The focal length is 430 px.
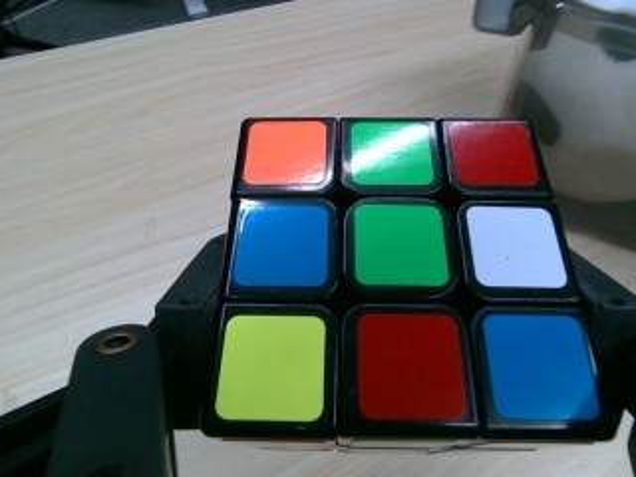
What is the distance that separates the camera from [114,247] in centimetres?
25.1

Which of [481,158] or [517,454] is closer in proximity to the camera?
[481,158]

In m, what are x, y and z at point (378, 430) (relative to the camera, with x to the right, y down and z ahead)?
(0.009, 0.028, 0.063)

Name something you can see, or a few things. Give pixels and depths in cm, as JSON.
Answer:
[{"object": "cube", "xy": [402, 279], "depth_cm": 7.4}]

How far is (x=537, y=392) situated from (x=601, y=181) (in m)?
0.20

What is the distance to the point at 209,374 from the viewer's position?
6.9 centimetres

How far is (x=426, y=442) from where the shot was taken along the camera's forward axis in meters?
0.07

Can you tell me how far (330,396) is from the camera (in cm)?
6.6

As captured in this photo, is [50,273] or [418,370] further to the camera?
[50,273]

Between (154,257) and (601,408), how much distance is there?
0.23 metres

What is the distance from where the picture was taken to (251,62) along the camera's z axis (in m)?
0.36

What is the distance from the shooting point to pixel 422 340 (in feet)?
0.23

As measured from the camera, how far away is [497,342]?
0.223ft

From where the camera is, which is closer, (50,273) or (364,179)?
(364,179)

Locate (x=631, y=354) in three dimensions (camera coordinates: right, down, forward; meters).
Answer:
(0.051, 0.019, 0.067)

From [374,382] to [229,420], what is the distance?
0.074ft

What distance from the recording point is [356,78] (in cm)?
34.8
